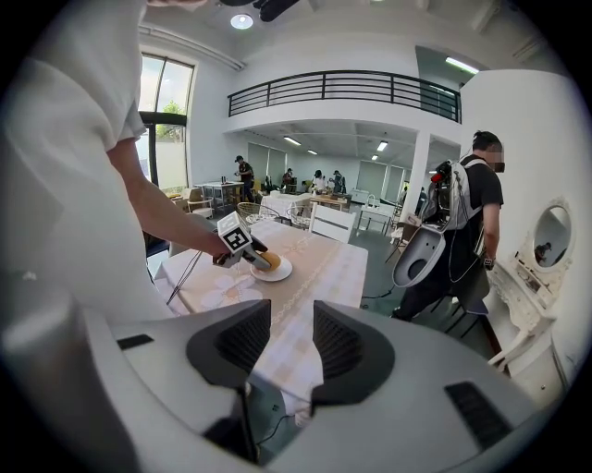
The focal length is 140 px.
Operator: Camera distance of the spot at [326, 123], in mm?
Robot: The depth is 2875 mm.
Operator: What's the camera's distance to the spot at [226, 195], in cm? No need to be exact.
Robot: The camera is 324 cm from the spot at [226, 195].
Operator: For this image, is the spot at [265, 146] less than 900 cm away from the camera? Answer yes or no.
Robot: Yes
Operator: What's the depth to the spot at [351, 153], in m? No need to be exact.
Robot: The spot at [351, 153] sits about 4.73 m away.
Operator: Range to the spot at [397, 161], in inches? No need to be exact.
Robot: 173 in, roughly.
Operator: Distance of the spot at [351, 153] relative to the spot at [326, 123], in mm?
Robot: Approximately 2346 mm.
